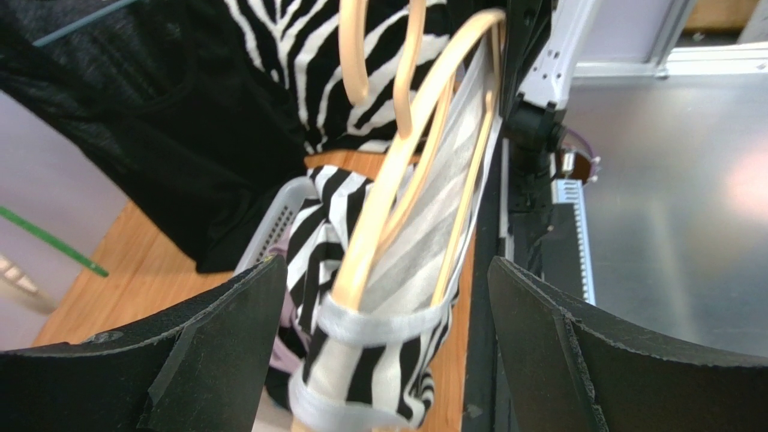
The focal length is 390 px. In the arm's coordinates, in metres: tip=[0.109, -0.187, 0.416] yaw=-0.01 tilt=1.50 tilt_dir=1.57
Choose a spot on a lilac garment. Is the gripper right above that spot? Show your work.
Lilac garment: pixel (284, 360)
Going straight down, the gripper lands at: (404, 309)
Error right in the image ≈ -0.170 m
Error up in the image ≈ 0.049 m, after correcting for the viewing angle (in raw pixels, the point is below the landing spot)
Image right, in the arm's axes = (cos(yaw), sin(yaw)) = (cos(-0.01), sin(-0.01)) = (1.000, -0.010)
Image up, in the arm's axes = (-sin(yaw), cos(yaw)) = (0.010, 1.000)
Move = error right · image right + error up · image up = -0.170 · (1.000, -0.010) + 0.049 · (0.010, 1.000) = (-0.170, 0.051) m
Target = tip + move = (0.109, -0.187) + (-0.170, 0.051) = (-0.061, -0.136) m
Distance to move = √((-0.170)² + 0.051²) = 0.177 m
Lined up (within 0.02 m)? 0.177 ≥ 0.02, so no
